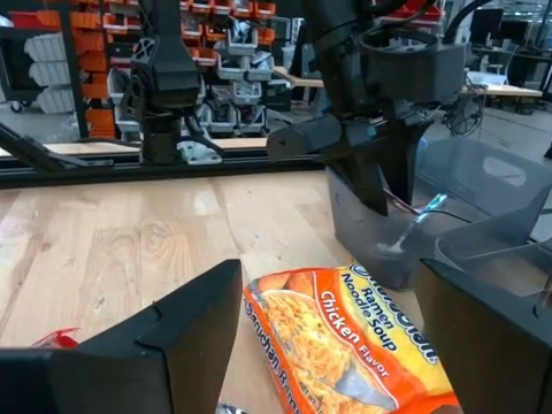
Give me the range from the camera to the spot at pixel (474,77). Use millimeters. 2587mm, roughly.
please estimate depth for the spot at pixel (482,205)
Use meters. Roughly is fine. Depth: 0.42m.
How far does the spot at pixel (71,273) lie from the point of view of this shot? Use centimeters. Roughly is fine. 33cm from the camera.
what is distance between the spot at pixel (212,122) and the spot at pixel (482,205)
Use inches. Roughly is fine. It's about 74in.
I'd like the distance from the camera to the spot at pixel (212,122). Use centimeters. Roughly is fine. It's roughly 212cm from the lens.
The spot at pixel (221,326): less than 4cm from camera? nope
